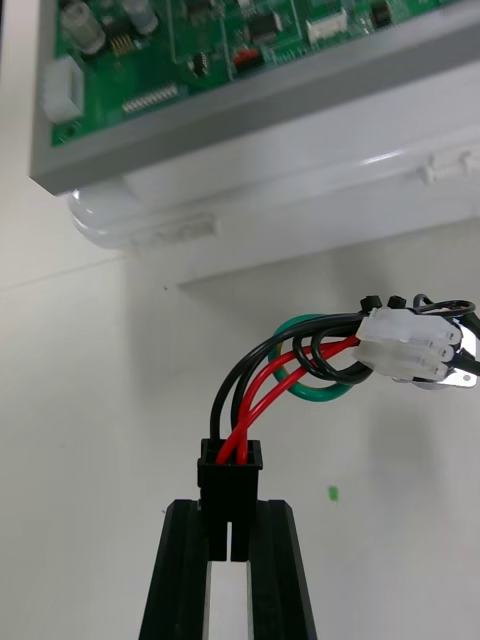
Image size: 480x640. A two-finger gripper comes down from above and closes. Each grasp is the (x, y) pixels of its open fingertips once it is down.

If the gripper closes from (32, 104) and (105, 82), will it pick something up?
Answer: Yes

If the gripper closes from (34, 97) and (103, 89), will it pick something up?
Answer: Yes

